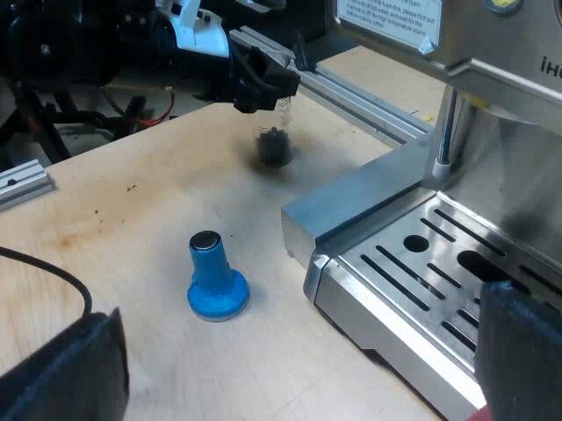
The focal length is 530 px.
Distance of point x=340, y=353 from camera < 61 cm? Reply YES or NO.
YES
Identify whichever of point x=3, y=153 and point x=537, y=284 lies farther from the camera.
point x=3, y=153
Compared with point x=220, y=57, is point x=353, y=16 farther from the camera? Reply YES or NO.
NO
